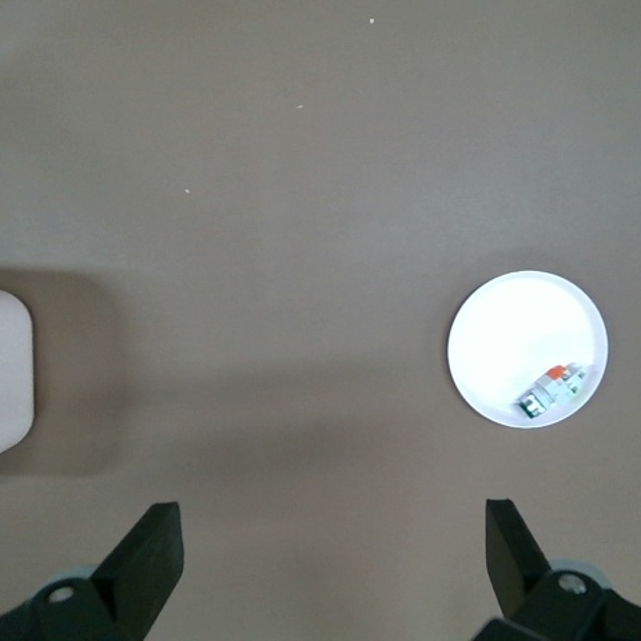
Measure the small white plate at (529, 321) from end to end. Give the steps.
Real size ≈ 18.7 cm
Edge pixels: (448, 349), (606, 349)
Size in pixels = 606 - 448 = 158 px
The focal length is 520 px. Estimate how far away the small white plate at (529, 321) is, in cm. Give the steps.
Depth = focal length · real size / size in pixels = 520 · 18.7 / 158 = 61.5 cm
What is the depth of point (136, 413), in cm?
64.1
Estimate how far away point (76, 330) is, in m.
0.635
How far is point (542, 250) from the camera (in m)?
0.612
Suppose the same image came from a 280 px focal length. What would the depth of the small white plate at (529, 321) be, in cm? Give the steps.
Depth = focal length · real size / size in pixels = 280 · 18.7 / 158 = 33.1 cm
